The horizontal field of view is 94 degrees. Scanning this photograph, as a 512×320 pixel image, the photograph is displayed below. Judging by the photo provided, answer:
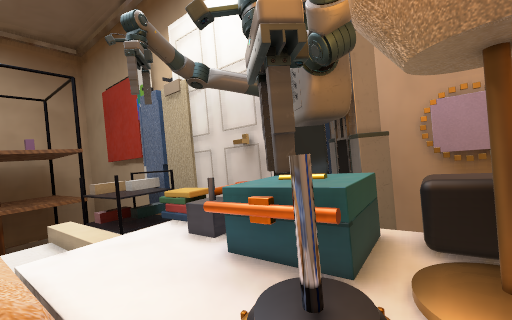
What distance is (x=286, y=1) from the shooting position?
236 mm

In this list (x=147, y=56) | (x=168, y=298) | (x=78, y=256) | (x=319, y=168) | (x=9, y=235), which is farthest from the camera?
(x=9, y=235)

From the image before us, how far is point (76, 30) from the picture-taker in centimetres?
304.7

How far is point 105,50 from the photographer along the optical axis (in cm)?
307.4

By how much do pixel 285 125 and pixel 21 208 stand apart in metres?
2.761

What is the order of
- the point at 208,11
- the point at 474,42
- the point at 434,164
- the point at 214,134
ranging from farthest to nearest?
the point at 214,134, the point at 434,164, the point at 208,11, the point at 474,42

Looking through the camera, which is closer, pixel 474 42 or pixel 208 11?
pixel 474 42

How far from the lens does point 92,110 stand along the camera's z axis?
3.436m

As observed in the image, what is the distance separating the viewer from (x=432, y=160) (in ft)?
3.665

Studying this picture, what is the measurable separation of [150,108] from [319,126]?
1703 millimetres

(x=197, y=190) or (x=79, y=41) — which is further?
(x=79, y=41)

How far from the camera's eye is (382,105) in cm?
122.7

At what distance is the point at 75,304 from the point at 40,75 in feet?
13.487

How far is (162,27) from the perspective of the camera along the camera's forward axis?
7.590 feet

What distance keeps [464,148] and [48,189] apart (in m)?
4.262

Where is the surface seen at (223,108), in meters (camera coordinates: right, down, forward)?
(-0.239, -0.379, 1.765)

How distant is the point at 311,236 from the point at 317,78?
0.712 metres

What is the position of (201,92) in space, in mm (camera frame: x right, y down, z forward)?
(-431, -534, 1898)

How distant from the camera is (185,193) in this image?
0.747m

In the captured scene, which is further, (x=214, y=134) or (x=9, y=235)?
(x=9, y=235)

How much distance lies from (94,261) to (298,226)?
50.4 cm

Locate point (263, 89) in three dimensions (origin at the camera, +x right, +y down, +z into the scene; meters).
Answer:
(0.010, -0.094, 0.319)

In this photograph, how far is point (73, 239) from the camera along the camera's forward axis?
0.786m
